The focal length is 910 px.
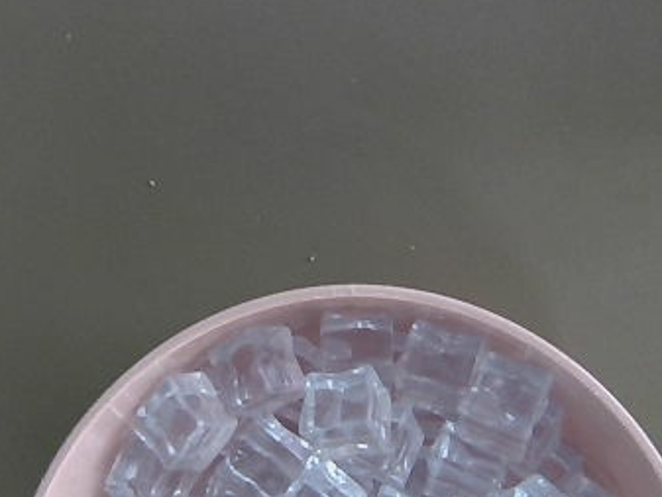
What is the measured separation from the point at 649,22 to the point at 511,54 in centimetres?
5.6

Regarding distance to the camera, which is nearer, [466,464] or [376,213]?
[466,464]

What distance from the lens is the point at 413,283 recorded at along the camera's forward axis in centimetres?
36.2

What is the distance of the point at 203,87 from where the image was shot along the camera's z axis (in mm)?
359

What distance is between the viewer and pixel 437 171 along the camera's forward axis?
0.36 m

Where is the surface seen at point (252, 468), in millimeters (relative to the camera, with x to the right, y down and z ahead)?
(-25, 70, 297)

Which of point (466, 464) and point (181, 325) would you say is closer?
point (466, 464)

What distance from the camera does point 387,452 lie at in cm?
29.3

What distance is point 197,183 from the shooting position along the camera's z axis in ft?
1.18

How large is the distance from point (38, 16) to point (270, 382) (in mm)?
180

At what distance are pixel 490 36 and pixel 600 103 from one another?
0.167 feet

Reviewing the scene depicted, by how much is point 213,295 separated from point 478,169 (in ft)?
0.38

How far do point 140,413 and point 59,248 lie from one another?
10.2 cm

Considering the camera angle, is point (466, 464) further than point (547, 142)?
No

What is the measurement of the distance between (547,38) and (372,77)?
7.2cm

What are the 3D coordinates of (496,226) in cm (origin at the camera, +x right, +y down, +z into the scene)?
(6.5, -0.9, 36.2)

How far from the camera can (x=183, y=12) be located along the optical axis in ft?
1.18

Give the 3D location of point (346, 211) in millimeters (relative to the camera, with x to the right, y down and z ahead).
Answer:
(6, -15, 361)

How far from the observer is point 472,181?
361mm

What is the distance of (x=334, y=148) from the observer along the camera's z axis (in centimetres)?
36.0

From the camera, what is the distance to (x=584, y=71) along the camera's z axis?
0.36 metres
